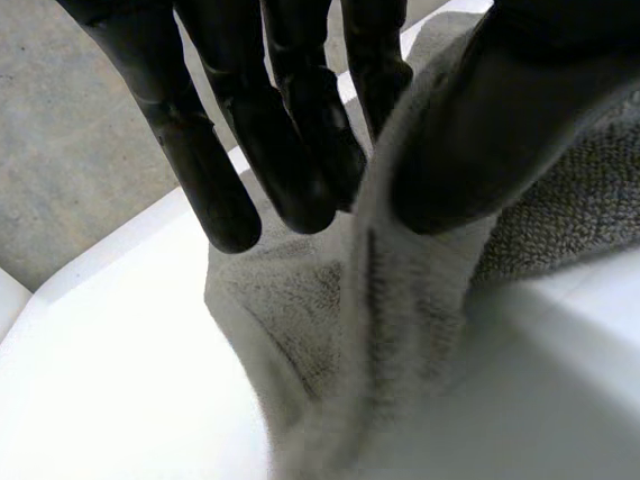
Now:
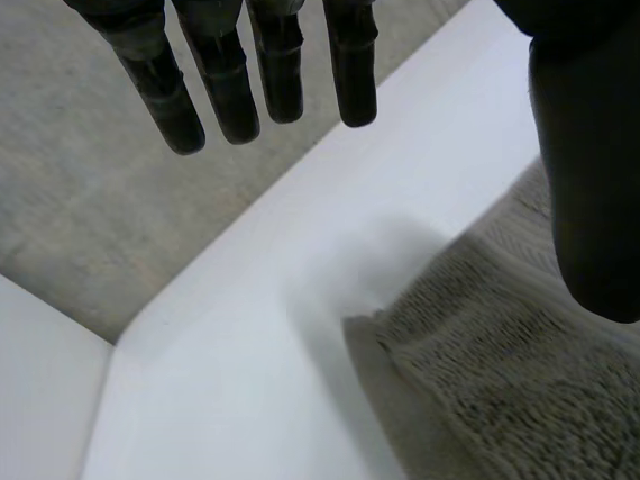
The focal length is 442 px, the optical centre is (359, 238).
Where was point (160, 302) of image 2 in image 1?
[80, 260]
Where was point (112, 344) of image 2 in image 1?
[32, 292]
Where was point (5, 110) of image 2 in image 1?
out of view
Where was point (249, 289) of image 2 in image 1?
[146, 251]
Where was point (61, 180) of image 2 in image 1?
[3, 139]
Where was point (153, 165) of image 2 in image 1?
[90, 139]
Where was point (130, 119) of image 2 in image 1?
[74, 96]
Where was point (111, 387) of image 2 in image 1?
[19, 323]
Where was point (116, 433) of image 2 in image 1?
[10, 355]
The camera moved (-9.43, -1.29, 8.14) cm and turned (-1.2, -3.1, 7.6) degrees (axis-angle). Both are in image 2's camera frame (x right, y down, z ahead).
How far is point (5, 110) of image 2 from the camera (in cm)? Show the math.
Match in image 1: out of view, so can't triangulate
Depth ≈ 41.9 cm
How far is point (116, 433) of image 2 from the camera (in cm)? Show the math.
Match in image 1: (10, 355)
Lens distortion: small
Corrected for the turn = (10, 355) rotated by (1.2, 3.1, -7.6) degrees = (66, 382)
Parallax in y = 382 - 433 = -51 px
Pixels from centre = 382 - 238 = 144 px
Depth = (focal length · move down - pixels from centre · move ahead) / parallax = (442 · (-1.29) - 144 · 8.14) / (-51) = (-570.18 - 1172.16) / (-51) = -1742.34 / (-51) = 34.2 cm
